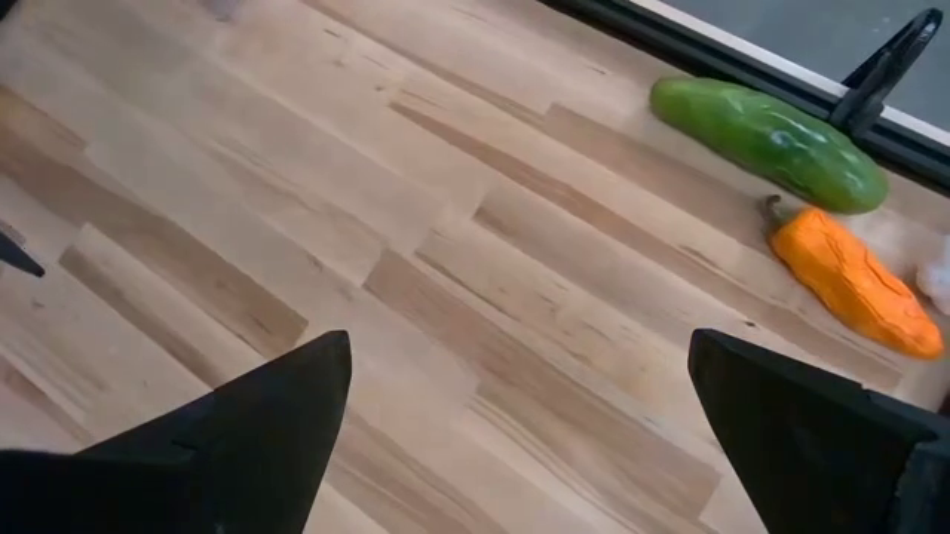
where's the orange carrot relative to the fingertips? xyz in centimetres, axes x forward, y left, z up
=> [18.9, -22.0, 0.9]
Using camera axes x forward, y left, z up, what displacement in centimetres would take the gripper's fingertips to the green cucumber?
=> [20.5, -17.8, 10.0]
